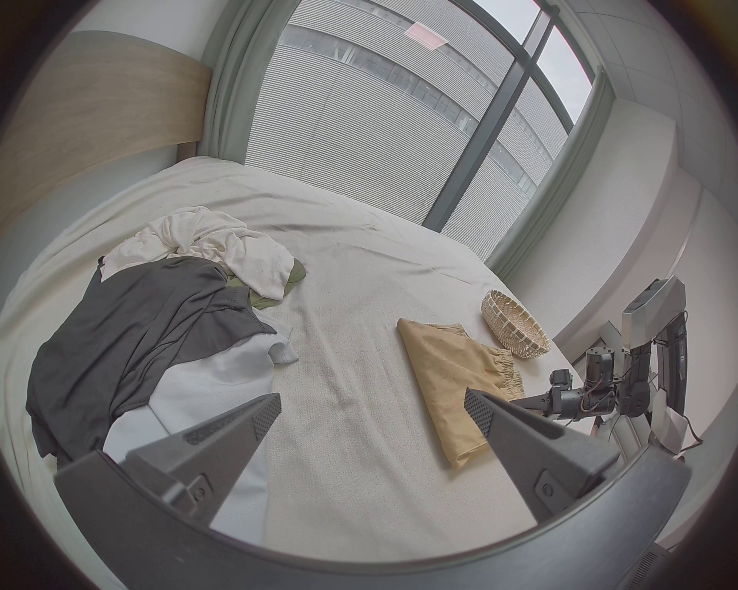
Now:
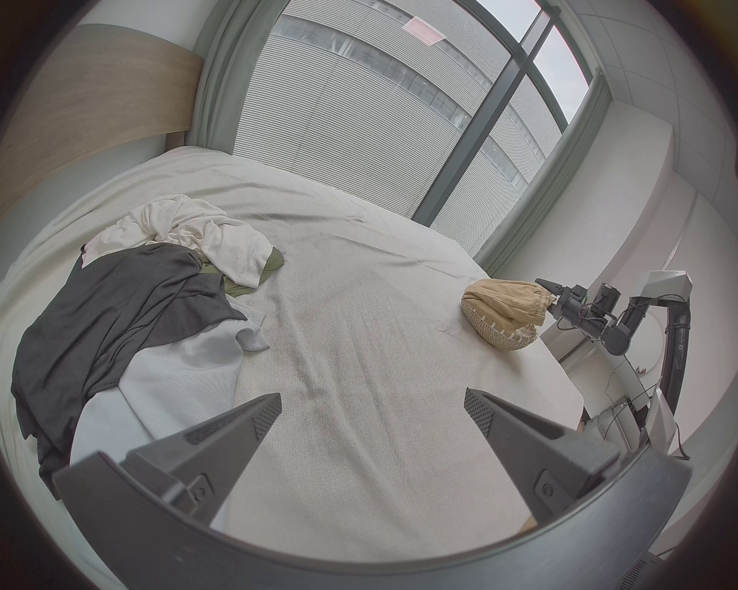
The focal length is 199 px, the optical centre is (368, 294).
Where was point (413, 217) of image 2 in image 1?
[423, 223]
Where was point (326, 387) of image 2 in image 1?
[356, 397]
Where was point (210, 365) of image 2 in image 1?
[242, 380]
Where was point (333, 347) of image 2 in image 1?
[359, 358]
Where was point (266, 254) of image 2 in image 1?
[289, 266]
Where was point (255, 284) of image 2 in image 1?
[280, 296]
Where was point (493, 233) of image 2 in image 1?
[504, 237]
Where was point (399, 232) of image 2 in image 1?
[412, 239]
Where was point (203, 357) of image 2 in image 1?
[235, 372]
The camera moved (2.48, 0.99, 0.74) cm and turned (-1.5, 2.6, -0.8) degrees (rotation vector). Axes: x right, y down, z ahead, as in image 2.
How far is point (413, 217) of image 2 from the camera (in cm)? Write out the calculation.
In image 1: (423, 223)
Lens distortion: small
With the camera's turn undone = (423, 223) rotated by (1.5, -2.6, 0.8) degrees = (415, 219)
Shift in x = 415 - 413 = 2 px, too small to triangulate
Depth by eye ≈ 148.7 cm
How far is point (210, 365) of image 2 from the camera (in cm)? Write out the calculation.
In image 1: (242, 380)
Lens distortion: too large to triangulate
Depth by eye ≈ 17.5 cm
